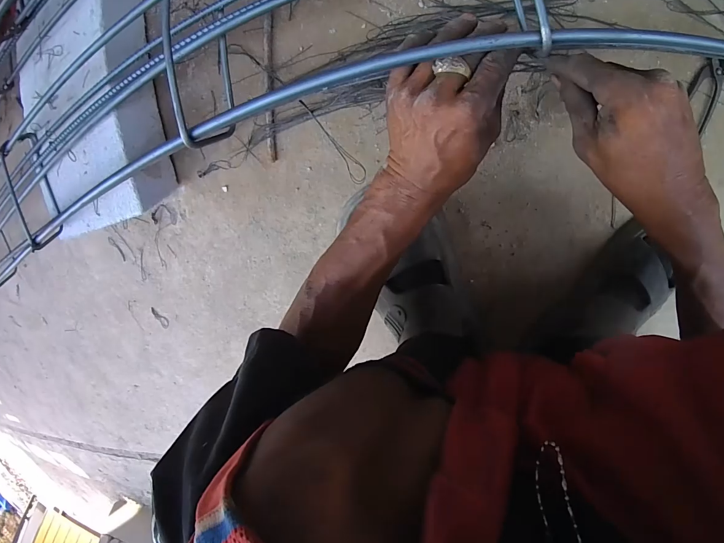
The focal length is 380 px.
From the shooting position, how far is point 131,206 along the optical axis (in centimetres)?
35.1

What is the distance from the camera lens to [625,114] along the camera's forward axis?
0.137 m

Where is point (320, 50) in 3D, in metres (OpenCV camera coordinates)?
(-0.049, -0.213, 0.323)

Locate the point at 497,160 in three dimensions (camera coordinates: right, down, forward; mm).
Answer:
(132, -113, 351)

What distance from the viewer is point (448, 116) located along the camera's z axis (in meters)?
0.200

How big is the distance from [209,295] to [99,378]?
0.478 meters

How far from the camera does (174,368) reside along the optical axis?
60.3 cm

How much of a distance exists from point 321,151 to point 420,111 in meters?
0.188

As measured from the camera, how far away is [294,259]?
17.79 inches

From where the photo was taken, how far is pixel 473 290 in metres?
0.431

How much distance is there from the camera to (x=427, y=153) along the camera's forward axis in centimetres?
22.9

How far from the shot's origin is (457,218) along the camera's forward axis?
39.2 cm

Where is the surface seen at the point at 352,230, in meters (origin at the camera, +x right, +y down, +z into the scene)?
(-0.007, -0.030, 0.279)

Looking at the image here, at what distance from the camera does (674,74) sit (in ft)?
0.829

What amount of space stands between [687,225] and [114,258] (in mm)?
653
